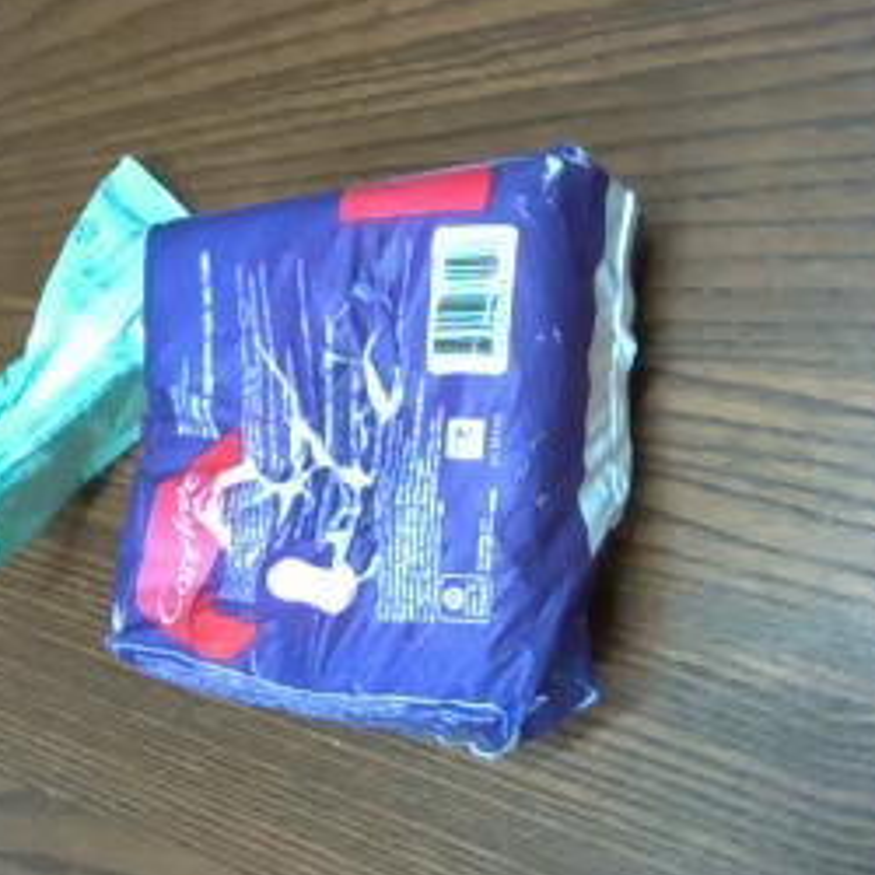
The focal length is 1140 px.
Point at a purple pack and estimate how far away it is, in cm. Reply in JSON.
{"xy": [386, 320], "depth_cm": 25.9}
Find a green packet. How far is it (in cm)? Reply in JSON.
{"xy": [22, 435], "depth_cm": 35.3}
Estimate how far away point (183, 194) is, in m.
0.38
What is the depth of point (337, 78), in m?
0.36
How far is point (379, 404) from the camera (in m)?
0.26
